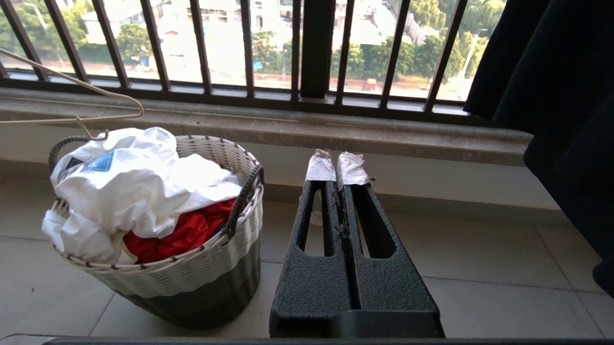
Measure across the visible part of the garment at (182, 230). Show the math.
Physical size: about 5.7 cm
Endpoints: (178, 218), (189, 250)
Size in pixels = sqrt((189 - 178)^2 + (250 - 218)^2) = 34 px
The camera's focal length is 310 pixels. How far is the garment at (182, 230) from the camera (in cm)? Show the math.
Depth = focal length * physical size / size in pixels = 310 * 5.7 / 34 = 52.0 cm
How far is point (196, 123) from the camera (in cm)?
88.8
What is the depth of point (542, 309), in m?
0.791
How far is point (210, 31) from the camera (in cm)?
84.6
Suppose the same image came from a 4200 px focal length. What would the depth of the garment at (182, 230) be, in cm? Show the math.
Depth = focal length * physical size / size in pixels = 4200 * 5.7 / 34 = 704.1 cm
